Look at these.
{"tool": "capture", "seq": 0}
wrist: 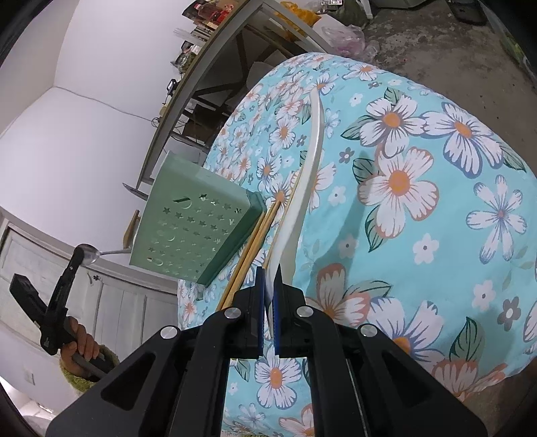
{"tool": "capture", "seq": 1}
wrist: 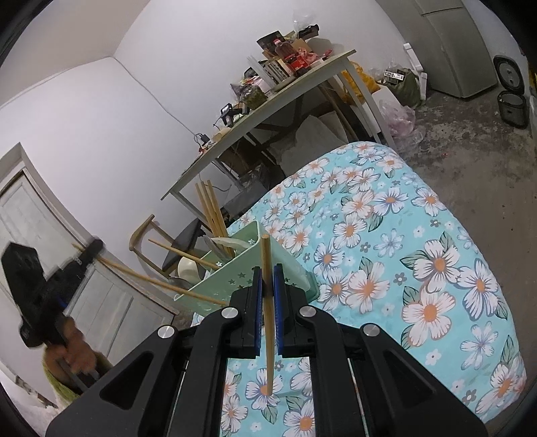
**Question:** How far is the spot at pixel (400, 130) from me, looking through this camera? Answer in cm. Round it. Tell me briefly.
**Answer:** The depth is 107cm.

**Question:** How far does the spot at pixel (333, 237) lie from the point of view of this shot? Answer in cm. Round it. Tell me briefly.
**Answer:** Its depth is about 34cm.

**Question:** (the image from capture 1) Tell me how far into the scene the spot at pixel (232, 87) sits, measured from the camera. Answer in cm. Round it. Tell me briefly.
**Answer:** Roughly 149cm.

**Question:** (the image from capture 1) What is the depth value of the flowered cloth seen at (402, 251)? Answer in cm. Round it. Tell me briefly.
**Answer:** Roughly 24cm from the viewpoint.

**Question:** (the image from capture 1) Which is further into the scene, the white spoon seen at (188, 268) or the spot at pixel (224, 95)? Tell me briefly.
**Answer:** The spot at pixel (224, 95), I'd say.

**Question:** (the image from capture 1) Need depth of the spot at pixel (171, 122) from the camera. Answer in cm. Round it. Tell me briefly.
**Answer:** Looks like 202cm.

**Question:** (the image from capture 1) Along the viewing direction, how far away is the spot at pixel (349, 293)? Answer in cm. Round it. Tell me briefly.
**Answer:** Close to 26cm.

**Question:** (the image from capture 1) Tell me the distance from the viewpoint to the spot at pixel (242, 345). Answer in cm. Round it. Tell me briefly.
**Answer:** Looks like 6cm.

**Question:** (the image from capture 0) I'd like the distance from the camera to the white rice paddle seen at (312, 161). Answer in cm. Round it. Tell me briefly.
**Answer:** Close to 12cm.

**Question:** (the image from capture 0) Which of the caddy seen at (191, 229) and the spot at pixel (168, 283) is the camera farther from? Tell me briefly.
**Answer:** Farther: the spot at pixel (168, 283)

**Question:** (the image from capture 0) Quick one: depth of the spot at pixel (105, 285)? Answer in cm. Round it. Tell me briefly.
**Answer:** Approximately 122cm.

